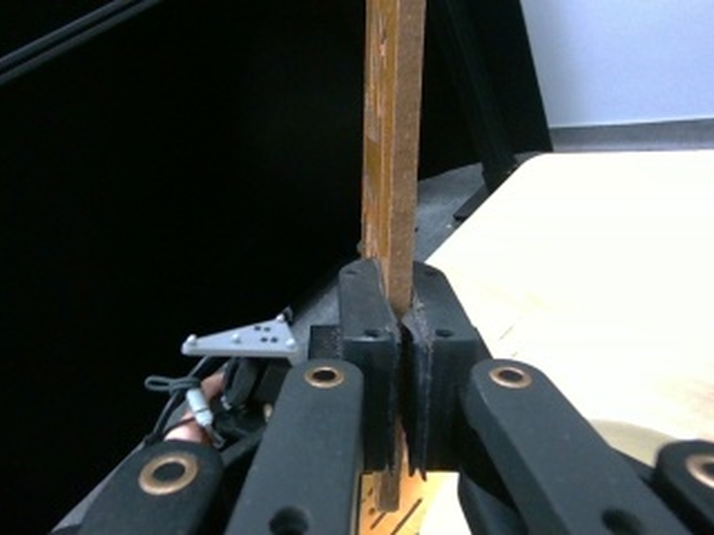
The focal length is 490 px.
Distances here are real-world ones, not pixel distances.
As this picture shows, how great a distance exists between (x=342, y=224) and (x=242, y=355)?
125.4 cm

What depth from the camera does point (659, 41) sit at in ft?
4.532

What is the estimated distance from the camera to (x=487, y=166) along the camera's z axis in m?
1.664

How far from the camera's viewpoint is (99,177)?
1.088 m

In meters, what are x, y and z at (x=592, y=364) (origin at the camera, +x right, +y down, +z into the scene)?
(0.169, 0.070, 0.351)

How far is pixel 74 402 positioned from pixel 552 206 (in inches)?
45.16

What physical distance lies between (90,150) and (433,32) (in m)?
1.019

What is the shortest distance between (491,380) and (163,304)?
50.30 inches

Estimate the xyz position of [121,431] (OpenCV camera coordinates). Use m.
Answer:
(-0.604, 0.421, 1.221)

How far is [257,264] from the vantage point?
1394 millimetres

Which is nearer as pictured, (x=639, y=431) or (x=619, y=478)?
(x=619, y=478)

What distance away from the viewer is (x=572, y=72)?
5.266 ft

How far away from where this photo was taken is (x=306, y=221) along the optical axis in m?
1.471

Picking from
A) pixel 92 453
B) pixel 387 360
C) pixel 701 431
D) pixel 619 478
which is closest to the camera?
pixel 619 478

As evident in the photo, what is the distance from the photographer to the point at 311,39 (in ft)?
4.471

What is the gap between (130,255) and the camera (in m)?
1.162

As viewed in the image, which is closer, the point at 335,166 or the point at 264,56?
the point at 264,56

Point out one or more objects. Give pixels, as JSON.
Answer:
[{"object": "board", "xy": [391, 143]}]
